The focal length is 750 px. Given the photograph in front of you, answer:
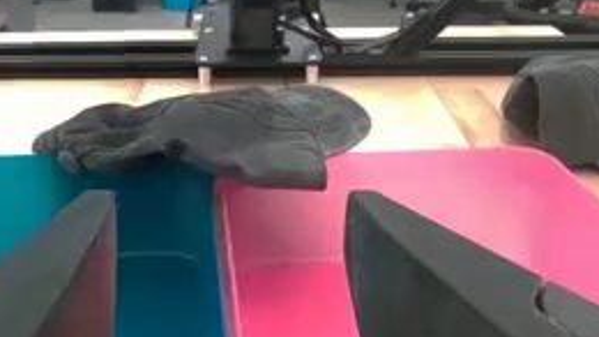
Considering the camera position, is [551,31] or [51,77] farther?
[551,31]

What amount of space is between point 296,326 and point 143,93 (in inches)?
14.43

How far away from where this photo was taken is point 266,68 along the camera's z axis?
0.74 metres

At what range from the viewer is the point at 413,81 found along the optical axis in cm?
75.5

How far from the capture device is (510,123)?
65.8cm

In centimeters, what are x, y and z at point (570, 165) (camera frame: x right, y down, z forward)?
(19.8, -0.5, 60.2)

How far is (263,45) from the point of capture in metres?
0.76

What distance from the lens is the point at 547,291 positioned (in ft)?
0.26

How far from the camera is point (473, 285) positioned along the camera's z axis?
79mm

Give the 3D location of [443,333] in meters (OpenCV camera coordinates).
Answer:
(0.014, 0.016, 0.081)

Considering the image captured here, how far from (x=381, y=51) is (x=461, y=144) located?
174mm

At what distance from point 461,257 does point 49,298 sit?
0.04 metres

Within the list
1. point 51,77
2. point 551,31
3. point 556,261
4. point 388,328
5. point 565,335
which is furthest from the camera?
point 551,31

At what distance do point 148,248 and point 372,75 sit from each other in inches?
14.99

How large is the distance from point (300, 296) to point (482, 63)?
428 millimetres

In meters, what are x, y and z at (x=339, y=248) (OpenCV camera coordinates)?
(0.022, 0.046, 0.458)

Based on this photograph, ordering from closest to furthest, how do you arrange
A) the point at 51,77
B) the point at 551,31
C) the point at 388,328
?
the point at 388,328 → the point at 51,77 → the point at 551,31

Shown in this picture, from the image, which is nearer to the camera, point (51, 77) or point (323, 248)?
point (323, 248)

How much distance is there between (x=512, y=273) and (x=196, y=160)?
13.36 inches

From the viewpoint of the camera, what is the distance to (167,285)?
43.5cm

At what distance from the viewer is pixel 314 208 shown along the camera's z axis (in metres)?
0.45

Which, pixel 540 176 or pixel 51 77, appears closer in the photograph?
pixel 540 176

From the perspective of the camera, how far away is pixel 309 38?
78.9 cm
